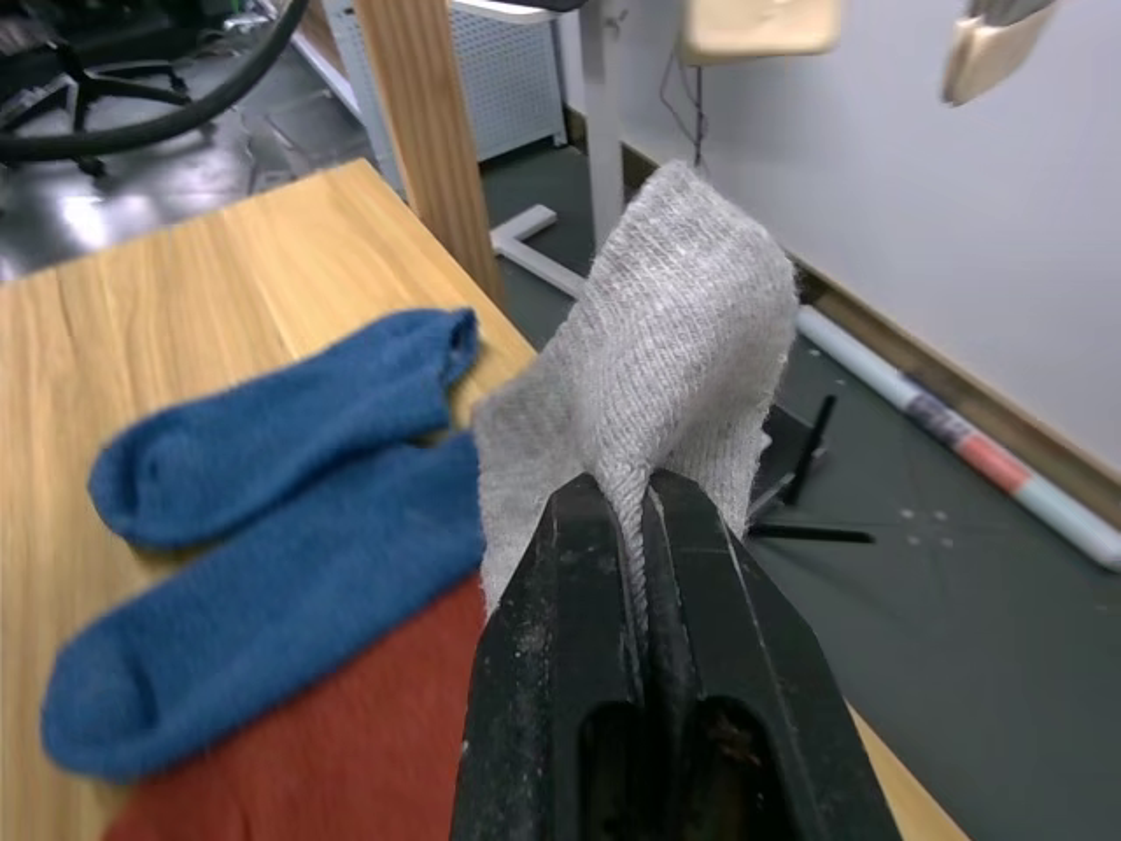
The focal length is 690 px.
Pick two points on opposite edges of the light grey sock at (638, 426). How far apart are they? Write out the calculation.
Actual span ≈ 4.1 cm
Edge pixels: (541, 353), (747, 507)
Span in pixels = √((747 - 541)² + (507 - 353)²) = 257 px
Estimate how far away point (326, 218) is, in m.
0.447
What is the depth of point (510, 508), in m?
0.120
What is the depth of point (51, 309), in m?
0.409
